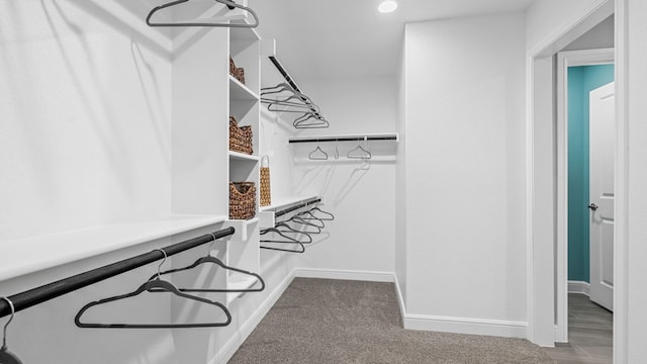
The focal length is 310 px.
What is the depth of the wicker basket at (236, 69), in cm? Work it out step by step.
Edge pixels: (230, 57), (244, 84)
Physical size ≈ 15.9 cm
Apparent size = √((244 - 230)² + (84 - 57)²) = 30 px
Distance = focal length · physical size / apparent size = 310 · 15.9 / 30 = 164.3 cm
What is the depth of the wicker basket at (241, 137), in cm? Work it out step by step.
Edge pixels: (233, 117), (233, 151)
Physical size ≈ 17.5 cm
Apparent size = 151 - 117 = 34 px
Distance = focal length · physical size / apparent size = 310 · 17.5 / 34 = 159.6 cm
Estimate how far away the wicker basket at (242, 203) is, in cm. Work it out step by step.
Edge pixels: (242, 181), (242, 220)
Physical size ≈ 19.2 cm
Apparent size = 220 - 181 = 39 px
Distance = focal length · physical size / apparent size = 310 · 19.2 / 39 = 152.6 cm
